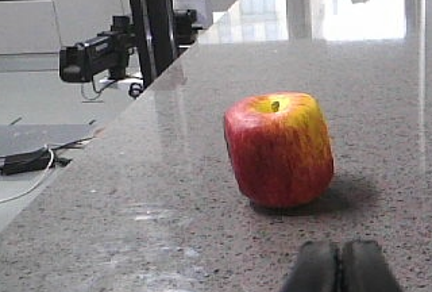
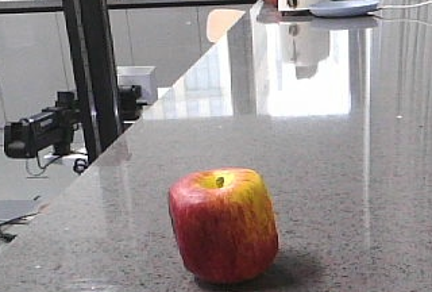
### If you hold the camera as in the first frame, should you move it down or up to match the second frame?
Up

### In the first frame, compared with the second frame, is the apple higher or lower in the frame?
Higher

